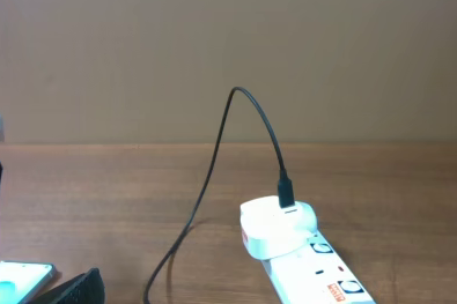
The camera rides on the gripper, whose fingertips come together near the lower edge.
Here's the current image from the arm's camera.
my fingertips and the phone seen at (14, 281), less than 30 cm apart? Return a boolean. false
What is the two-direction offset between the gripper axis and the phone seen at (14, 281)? 25.8 cm to the left and 18.5 cm down
